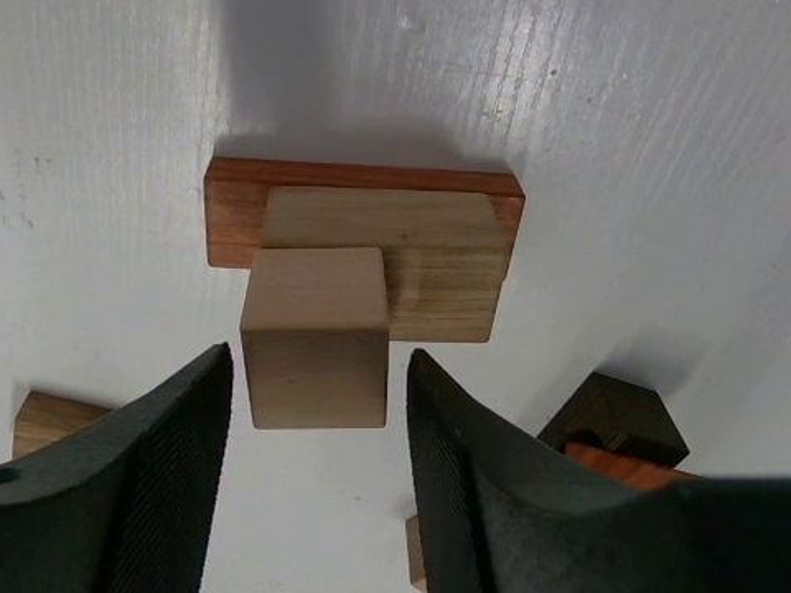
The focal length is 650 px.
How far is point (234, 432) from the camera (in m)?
0.255
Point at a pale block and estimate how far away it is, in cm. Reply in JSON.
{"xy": [317, 302], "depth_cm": 13.3}
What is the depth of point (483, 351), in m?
0.230
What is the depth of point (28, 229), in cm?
20.0
